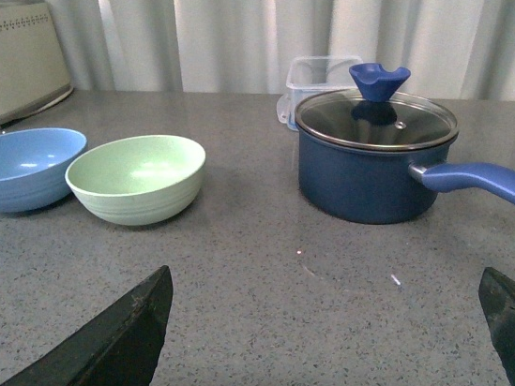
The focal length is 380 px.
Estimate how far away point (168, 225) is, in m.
0.381
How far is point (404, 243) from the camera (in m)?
0.356
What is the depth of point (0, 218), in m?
0.389
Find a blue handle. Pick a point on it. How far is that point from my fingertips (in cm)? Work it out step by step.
Where the fingertips would meet: at (317, 276), depth ≈ 10.0 cm
Blue handle: at (376, 82), depth ≈ 36.3 cm
Ahead = object depth - fingertip depth = 36.3 - 10.0 = 26.3 cm
Right of the fingertips ≈ 7.8 cm
Down from the fingertips ≈ -13.0 cm
Distance = √(ahead² + right² + down²) = √(26.3² + 7.8² + (-13.0)²) = 30.4 cm
